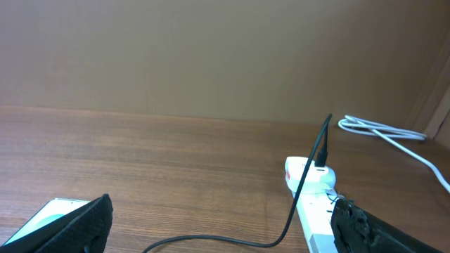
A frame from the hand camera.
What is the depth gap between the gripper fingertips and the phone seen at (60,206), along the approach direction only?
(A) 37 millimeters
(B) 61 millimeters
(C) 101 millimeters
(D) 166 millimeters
(D) 166 millimeters
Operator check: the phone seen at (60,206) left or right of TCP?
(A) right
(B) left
(B) left
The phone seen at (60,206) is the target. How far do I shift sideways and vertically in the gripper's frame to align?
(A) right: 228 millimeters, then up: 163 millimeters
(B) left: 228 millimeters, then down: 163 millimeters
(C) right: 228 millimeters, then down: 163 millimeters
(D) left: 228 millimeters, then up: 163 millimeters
(B) left: 228 millimeters, then down: 163 millimeters
